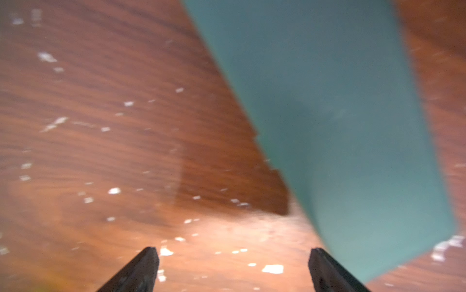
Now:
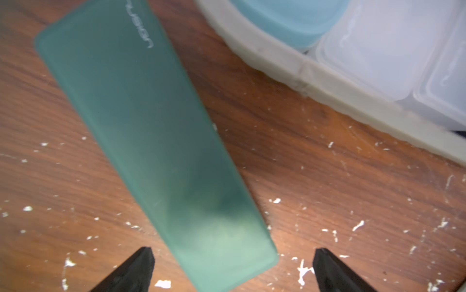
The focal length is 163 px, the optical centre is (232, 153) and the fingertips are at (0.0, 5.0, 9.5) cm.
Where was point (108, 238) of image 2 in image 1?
[210, 221]
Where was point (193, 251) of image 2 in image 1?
[340, 218]
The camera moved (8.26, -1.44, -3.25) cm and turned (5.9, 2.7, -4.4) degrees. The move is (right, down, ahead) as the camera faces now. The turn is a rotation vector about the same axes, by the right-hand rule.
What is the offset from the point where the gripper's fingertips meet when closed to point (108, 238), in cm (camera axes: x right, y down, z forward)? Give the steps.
Match in image 1: (210, 221)
Lens distortion: small
With the camera's turn undone = (210, 221) rotated by (-5.9, -2.7, 4.4) degrees = (195, 240)
Parallax in x = 195 − 108 = 87 px
Pixels from centre = 195 − 232 = -37 px
Depth = (focal length × move right − pixels from centre × move ahead) / parallax = (163 × 8.26 − (-37) × (-3.25)) / 87 = (1346.38 − 120.25) / 87 = 1226.13 / 87 = 14.1 cm
Right of the camera ≈ -10.7 cm
Down from the camera ≈ 6.8 cm
From the fingertips = (right, down, depth) − fingertips = (-10.7, 6.8, 14.1) − (0.0, 5.0, 9.5) = (-10.7, 1.8, 4.6) cm
Is that point where the fingertips would close? no
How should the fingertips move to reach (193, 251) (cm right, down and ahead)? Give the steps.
Match in image 1: (340, 218)
Lens distortion: small
With the camera's turn undone = (340, 218) rotated by (-5.9, -2.7, 4.4) degrees = (328, 244)
Parallax in x = 328 − 193 = 135 px
Pixels from centre = 328 − 232 = 96 px
Depth = (focal length × move right − pixels from centre × move ahead) / parallax = (163 × 8.26 − 96 × (-3.25)) / 135 = (1346.38 − (-312)) / 135 = 1658.38 / 135 = 12.3 cm
Right of the camera ≈ -3.0 cm
Down from the camera ≈ 6.8 cm
From the fingertips = (right, down, depth) − fingertips = (-3.0, 6.8, 12.3) − (0.0, 5.0, 9.5) = (-3.0, 1.8, 2.8) cm
Is that point where the fingertips would close? no
